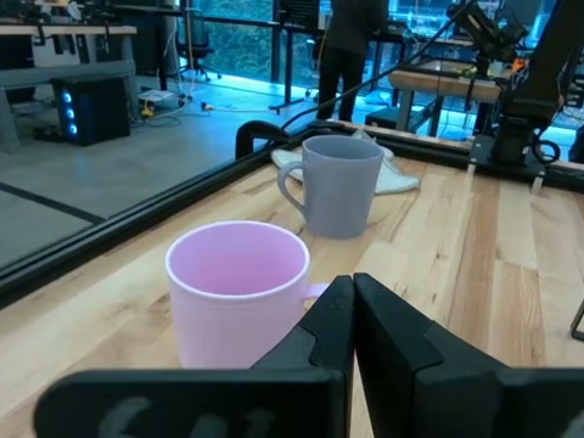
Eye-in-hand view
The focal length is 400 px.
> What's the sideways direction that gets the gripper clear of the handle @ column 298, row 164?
Right.
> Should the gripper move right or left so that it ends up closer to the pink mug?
Left.
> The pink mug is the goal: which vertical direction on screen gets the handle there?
Down.
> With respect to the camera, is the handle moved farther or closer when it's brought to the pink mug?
Closer.
